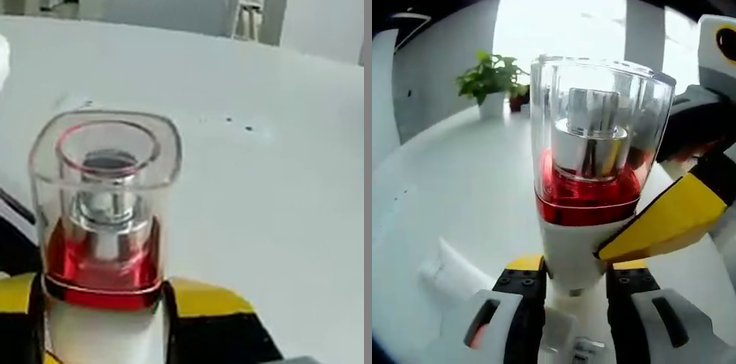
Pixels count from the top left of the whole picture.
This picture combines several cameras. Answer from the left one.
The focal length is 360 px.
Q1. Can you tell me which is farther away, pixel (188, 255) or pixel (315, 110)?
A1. Pixel (315, 110).

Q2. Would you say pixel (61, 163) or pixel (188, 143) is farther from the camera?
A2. Pixel (188, 143).

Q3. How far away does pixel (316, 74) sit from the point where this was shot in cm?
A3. 79.5 cm.

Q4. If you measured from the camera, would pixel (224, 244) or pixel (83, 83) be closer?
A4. Pixel (224, 244).

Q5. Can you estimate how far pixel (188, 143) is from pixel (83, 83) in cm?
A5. 22.6 cm.

